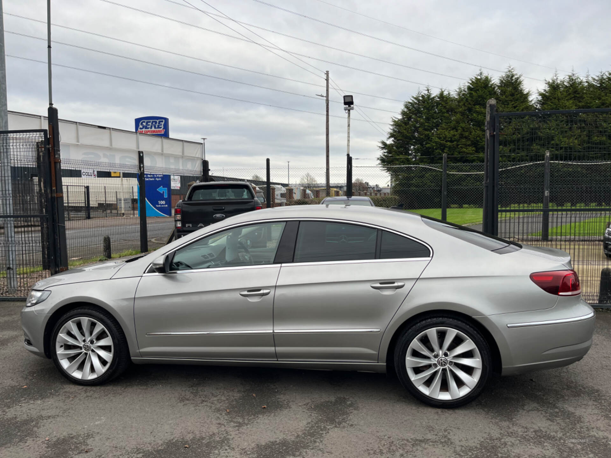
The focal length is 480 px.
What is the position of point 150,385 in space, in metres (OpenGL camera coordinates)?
(-1.35, -1.36, -4.18)

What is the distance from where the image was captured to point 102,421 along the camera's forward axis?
3.51 meters

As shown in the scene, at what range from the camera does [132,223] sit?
1270 centimetres

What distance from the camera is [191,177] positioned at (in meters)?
23.8

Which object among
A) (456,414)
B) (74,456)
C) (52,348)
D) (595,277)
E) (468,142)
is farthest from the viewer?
(468,142)

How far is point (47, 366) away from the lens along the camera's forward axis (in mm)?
4688

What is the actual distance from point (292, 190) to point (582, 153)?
554 inches

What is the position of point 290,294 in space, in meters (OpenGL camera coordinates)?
(-0.12, -0.51, -3.78)

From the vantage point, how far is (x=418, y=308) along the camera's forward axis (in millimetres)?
3566

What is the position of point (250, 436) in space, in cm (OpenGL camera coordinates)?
(-38, -141, -327)

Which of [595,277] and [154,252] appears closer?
[154,252]

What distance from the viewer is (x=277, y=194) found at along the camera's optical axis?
26766 mm

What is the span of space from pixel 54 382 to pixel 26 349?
0.57 metres

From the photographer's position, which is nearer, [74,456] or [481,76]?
[74,456]

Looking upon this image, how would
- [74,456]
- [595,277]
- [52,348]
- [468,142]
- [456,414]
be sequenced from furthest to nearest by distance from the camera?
[468,142]
[595,277]
[52,348]
[456,414]
[74,456]

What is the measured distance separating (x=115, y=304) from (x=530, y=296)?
3.29 meters

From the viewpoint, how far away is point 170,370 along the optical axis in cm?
457

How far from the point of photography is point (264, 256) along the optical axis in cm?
399

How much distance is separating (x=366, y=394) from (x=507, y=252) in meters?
1.62

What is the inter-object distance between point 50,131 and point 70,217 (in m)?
2.64

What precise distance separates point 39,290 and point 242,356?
2009mm

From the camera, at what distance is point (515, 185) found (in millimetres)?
6785

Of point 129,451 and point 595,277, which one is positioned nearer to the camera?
point 129,451
